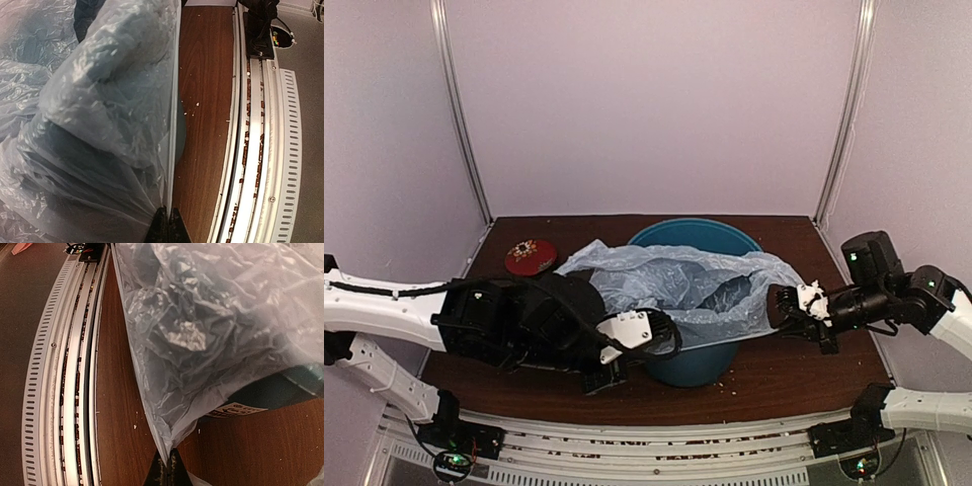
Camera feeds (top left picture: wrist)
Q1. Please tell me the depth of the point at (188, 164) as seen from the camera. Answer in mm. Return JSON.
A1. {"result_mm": 296}

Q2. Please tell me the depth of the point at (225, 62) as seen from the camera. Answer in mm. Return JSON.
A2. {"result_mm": 361}

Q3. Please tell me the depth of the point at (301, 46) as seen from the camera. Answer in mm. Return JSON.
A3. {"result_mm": 318}

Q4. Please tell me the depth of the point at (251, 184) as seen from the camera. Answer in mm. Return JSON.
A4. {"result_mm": 251}

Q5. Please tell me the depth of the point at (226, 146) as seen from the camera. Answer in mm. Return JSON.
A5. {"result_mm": 290}

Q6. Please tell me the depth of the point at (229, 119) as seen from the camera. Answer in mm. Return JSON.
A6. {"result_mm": 307}

